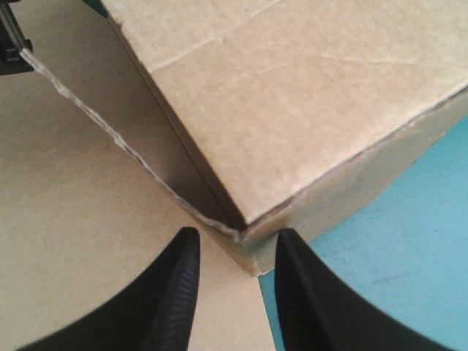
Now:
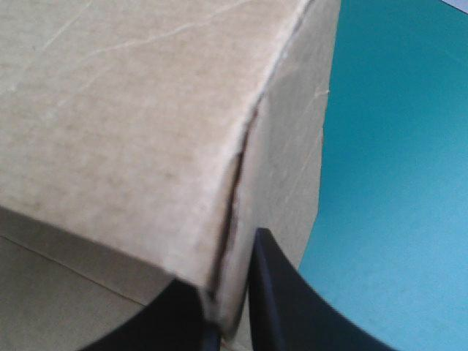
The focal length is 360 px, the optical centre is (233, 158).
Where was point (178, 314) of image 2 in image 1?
on the gripper
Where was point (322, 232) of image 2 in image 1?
hidden
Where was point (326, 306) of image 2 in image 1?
on the gripper
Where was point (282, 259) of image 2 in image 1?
on the gripper
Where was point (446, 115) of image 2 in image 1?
out of view
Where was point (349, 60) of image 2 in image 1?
out of view
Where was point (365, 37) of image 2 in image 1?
out of view
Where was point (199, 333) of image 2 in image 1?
on the gripper
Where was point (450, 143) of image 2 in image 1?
out of view
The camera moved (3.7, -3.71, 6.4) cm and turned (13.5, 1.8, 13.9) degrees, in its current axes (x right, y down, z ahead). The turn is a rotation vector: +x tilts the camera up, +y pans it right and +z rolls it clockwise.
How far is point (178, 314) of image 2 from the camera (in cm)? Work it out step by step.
Match in image 1: it moves with the camera, so can't triangulate
Estimated depth ~ 7.1 cm
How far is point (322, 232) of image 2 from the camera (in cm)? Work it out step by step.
Match in image 1: hidden, so can't triangulate
Estimated depth ~ 27.2 cm
